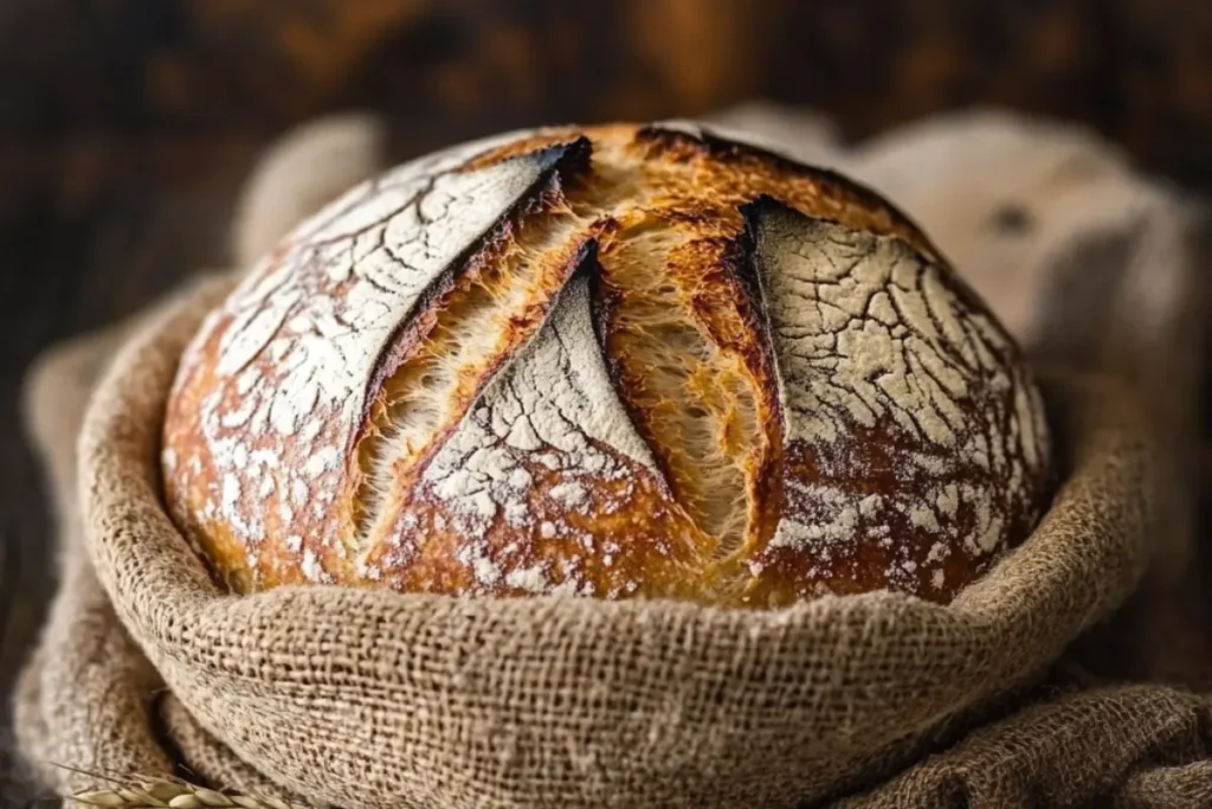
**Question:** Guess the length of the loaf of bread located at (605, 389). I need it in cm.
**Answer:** 22.0

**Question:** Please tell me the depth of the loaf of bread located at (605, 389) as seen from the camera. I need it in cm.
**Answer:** 51.4

